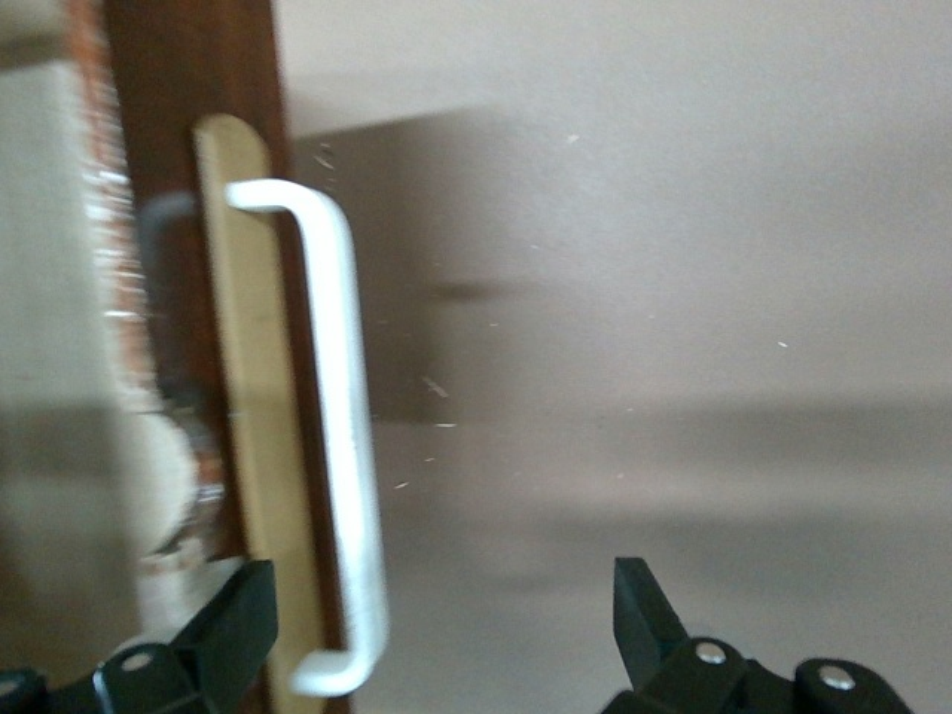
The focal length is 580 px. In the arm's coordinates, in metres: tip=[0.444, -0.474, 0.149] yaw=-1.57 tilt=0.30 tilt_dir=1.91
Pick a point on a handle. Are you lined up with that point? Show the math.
Handle: pixel (329, 673)
Going straight down, the gripper lands at: (543, 424)
Gap right in the image ≈ -0.042 m
Gap up in the image ≈ -0.042 m
Image right, in the arm's axes = (cos(yaw), sin(yaw)) = (cos(-1.57), sin(-1.57)) = (0.001, -1.000)
Image up, in the arm's axes = (-sin(yaw), cos(yaw)) = (1.000, 0.001)
Move = gap right × image right + gap up × image up = -0.042 × (0.001, -1.000) + (-0.042) × (1.000, 0.001) = (-0.042, 0.042) m
New position = tip + move = (0.444, -0.474) + (-0.042, 0.042) = (0.402, -0.432) m
Distance to move = √((-0.042)² + 0.042²) = 0.059 m
Lined up (within 0.02 m)? 0.059 ≥ 0.02, so no
